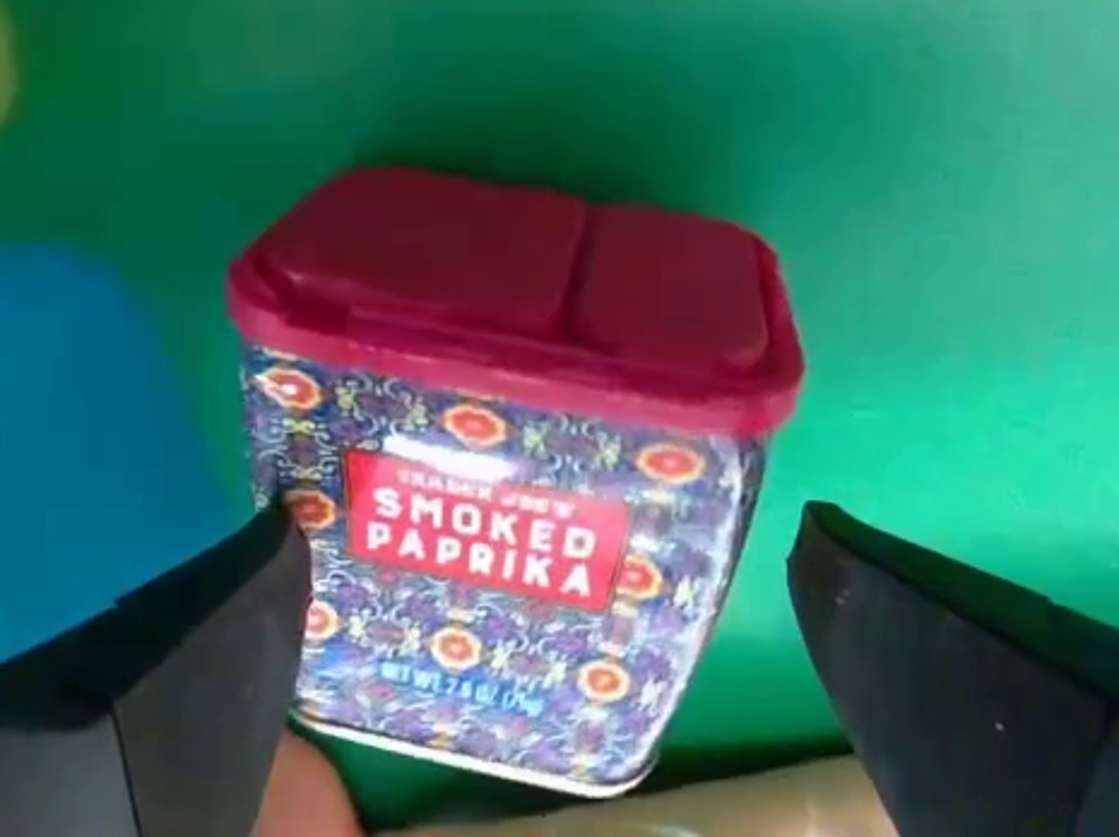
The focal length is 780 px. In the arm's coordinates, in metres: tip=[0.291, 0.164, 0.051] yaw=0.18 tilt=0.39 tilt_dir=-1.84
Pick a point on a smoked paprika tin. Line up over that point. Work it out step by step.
Smoked paprika tin: pixel (506, 477)
Going straight down, the gripper lands at: (548, 548)
Offset right in the image ≈ -0.006 m
Offset up in the image ≈ 0.017 m
Image right, in the arm's axes = (cos(yaw), sin(yaw)) = (cos(0.18), sin(0.18)) = (0.984, 0.179)
Image up, in the arm's axes = (-sin(yaw), cos(yaw)) = (-0.179, 0.984)
Move = offset right · image right + offset up · image up = -0.006 · (0.984, 0.179) + 0.017 · (-0.179, 0.984) = (-0.009, 0.016) m
Goal = tip + move = (0.291, 0.164) + (-0.009, 0.016) = (0.282, 0.180) m
Length of the move = √((-0.009)² + 0.016²) = 0.018 m
Lined up before moving (within 0.02 m)? 0.018 < 0.02, so yes
